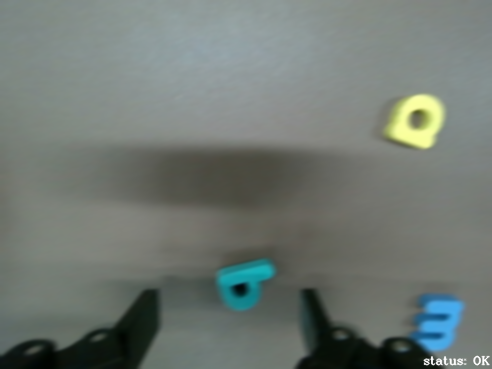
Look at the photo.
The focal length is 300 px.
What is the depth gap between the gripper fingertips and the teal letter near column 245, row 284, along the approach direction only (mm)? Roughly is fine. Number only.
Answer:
7
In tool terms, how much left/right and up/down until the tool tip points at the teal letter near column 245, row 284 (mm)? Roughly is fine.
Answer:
right 9; up 6
